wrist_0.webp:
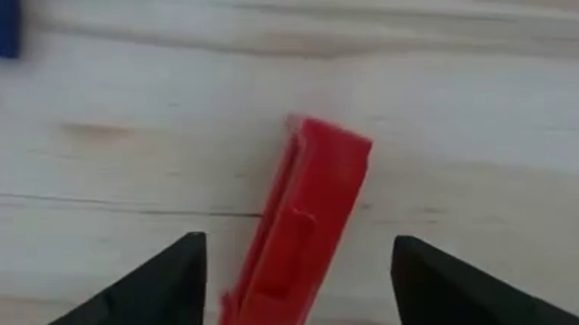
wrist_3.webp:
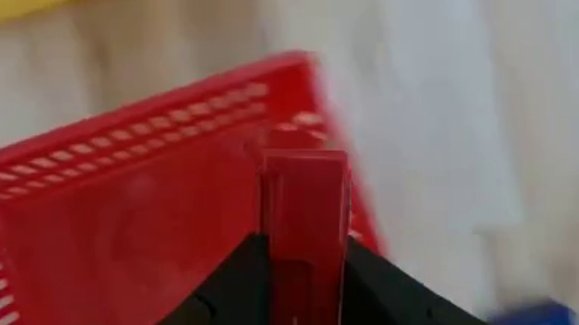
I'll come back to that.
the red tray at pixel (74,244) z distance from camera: 19.4 centimetres.
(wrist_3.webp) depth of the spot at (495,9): 21.8 centimetres.
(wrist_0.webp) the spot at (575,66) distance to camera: 14.3 centimetres.
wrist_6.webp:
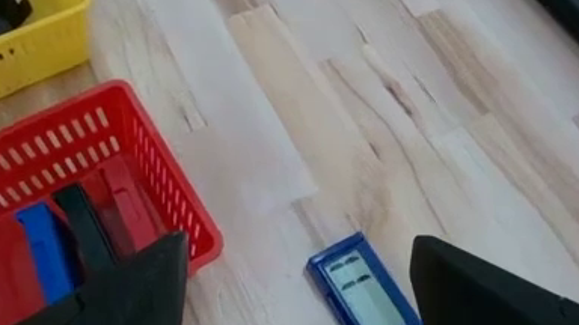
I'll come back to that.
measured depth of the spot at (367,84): 34.1 centimetres.
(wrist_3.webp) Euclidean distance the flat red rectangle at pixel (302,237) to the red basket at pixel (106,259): 13.4 centimetres.
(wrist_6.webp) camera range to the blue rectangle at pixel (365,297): 26.2 centimetres.
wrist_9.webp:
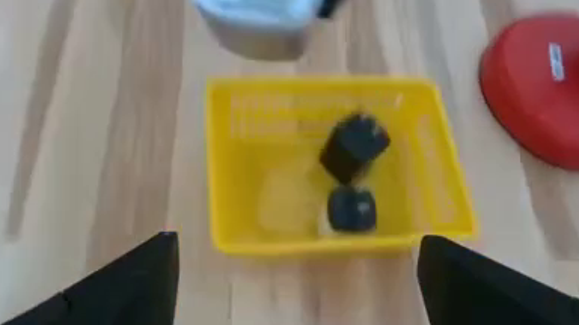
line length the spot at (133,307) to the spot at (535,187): 36.6 centimetres.
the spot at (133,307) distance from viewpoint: 7.5 centimetres.
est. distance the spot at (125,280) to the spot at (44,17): 36.3 centimetres.
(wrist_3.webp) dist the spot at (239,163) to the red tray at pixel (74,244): 7.5 centimetres.
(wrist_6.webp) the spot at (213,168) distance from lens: 30.1 centimetres.
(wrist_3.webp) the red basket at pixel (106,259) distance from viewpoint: 19.6 centimetres.
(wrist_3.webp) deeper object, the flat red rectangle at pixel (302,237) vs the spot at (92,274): The spot at (92,274).
